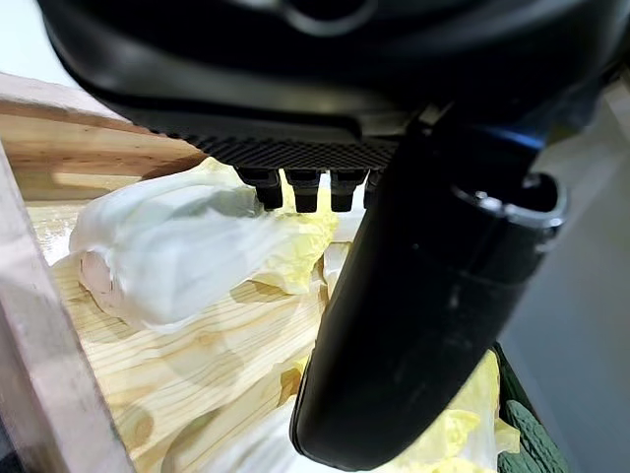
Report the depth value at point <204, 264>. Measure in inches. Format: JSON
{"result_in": 5.5}
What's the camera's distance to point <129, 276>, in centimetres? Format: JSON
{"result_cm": 12.2}
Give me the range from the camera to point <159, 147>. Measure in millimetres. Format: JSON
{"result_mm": 183}
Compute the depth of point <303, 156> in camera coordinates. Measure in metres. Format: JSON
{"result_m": 0.074}
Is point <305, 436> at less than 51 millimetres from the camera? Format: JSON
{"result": false}
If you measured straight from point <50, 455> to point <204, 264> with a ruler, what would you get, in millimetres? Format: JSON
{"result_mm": 81}
